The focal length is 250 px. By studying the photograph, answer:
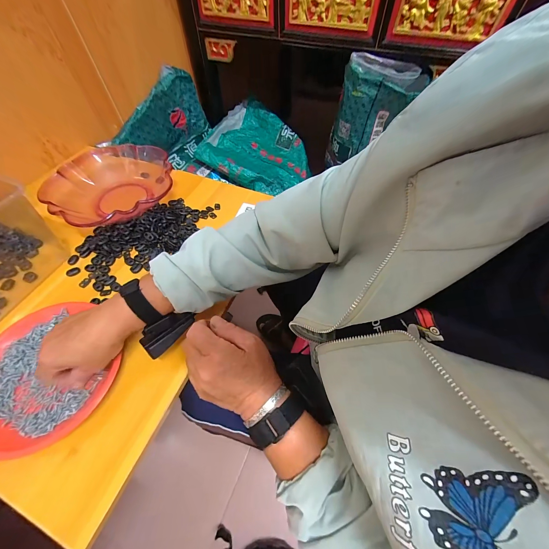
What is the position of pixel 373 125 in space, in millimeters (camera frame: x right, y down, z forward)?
(301, -453, 746)

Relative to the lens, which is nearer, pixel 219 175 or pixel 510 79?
pixel 510 79

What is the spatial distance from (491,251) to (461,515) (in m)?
0.140

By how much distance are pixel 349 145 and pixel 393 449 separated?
2.868ft

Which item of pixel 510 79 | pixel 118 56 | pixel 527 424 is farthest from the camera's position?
pixel 118 56

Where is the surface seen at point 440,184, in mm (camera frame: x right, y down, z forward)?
(113, -61, 166)

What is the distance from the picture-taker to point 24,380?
34.1 cm

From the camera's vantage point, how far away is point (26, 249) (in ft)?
1.527

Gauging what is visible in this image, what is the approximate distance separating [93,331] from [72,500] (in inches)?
7.41

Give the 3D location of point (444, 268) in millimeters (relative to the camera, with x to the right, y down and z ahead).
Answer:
(113, -4, 163)

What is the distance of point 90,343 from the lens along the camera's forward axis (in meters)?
0.285

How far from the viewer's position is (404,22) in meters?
0.607

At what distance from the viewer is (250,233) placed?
11.98 inches

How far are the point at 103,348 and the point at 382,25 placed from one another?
92.4 cm

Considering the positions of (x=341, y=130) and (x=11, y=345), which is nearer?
(x=11, y=345)

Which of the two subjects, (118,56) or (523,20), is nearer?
(523,20)

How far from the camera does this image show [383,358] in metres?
0.194

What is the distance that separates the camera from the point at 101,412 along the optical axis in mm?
327

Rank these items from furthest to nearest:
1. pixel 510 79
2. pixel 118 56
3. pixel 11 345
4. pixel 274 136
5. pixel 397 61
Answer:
pixel 274 136
pixel 118 56
pixel 397 61
pixel 11 345
pixel 510 79

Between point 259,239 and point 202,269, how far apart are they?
81 mm

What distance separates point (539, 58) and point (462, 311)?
144 millimetres

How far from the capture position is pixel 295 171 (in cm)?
101.9

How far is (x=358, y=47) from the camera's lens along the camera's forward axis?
0.674m
